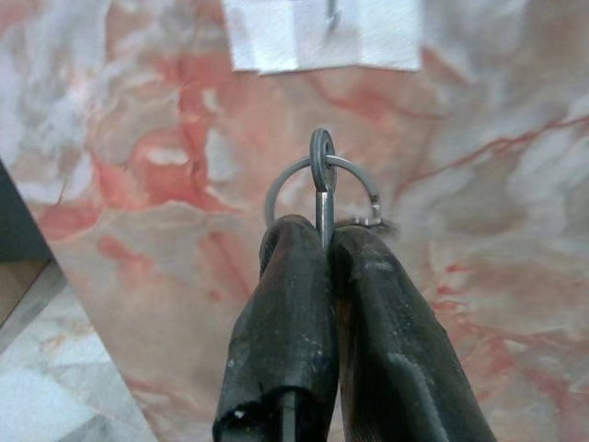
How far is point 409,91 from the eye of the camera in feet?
0.669

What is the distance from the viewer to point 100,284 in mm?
268

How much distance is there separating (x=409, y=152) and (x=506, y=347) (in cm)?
22.8

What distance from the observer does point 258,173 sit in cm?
22.7

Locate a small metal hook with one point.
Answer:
(332, 14)

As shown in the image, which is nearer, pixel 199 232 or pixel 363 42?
pixel 363 42

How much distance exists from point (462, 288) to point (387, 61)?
7.34 inches

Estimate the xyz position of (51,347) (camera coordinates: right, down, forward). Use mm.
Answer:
(-700, 380, 1078)

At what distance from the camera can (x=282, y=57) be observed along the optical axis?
19.2 cm

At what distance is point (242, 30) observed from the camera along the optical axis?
184 mm

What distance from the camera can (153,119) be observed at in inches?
8.11

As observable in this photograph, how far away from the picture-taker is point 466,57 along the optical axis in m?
0.195

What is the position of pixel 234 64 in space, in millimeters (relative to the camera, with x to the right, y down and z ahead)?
(-30, -80, 193)

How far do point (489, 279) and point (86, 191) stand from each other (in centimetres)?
29.2

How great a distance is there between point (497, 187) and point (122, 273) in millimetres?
263

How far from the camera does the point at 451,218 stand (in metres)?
0.251

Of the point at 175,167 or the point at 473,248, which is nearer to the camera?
the point at 175,167

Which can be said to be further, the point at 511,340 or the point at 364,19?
the point at 511,340
